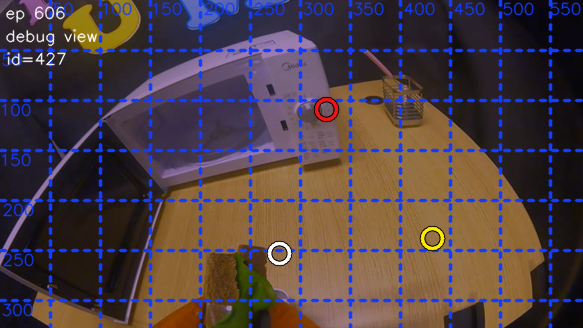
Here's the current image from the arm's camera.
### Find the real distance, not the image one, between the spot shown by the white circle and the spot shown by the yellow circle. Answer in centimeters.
23.2

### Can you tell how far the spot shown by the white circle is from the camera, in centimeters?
33.2

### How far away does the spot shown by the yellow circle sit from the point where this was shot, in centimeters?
29.9

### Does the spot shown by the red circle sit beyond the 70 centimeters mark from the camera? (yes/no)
No.

